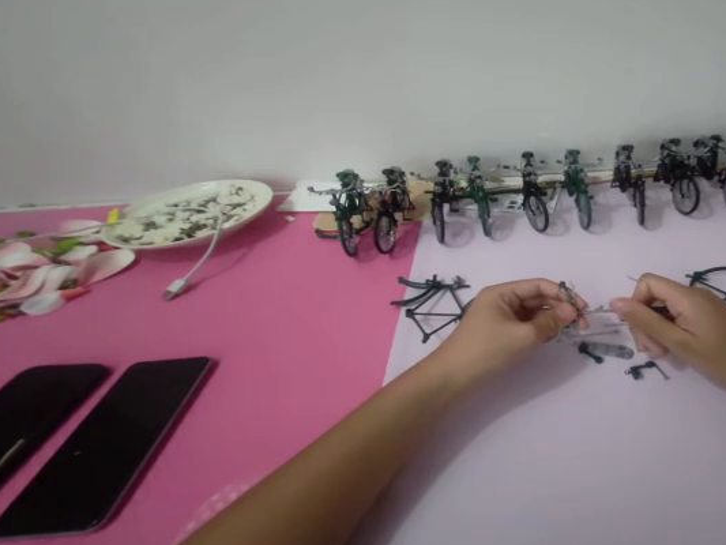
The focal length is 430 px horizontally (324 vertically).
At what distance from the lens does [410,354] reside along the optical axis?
0.419 m

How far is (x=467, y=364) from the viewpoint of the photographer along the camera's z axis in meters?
0.307

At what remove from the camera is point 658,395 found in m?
0.288

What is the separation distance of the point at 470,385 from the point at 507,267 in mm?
218

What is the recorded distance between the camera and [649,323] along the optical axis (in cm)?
27.5

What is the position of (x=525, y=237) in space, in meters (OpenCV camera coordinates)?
(0.196, -0.056, 0.514)

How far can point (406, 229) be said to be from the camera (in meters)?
0.602

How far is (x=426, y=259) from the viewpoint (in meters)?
0.536

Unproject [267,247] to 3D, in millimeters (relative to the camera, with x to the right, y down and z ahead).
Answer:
(-115, -46, 661)

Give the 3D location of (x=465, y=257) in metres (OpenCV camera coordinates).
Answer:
(0.119, -0.022, 0.517)

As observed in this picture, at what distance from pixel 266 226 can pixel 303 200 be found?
0.280 ft

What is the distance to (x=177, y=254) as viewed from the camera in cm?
70.8

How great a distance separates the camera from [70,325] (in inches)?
24.85

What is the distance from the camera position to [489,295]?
34.3cm
